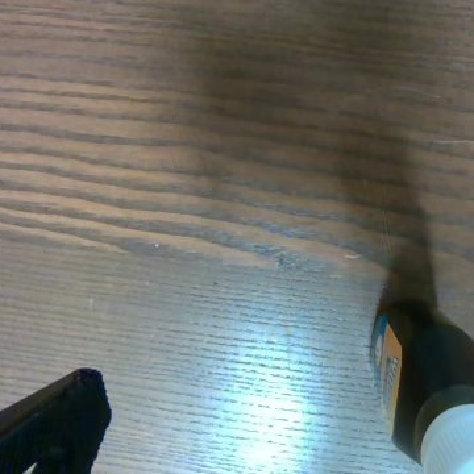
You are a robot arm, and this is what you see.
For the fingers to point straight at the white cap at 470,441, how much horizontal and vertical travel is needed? 4.4 cm to the right, then 2.2 cm down.
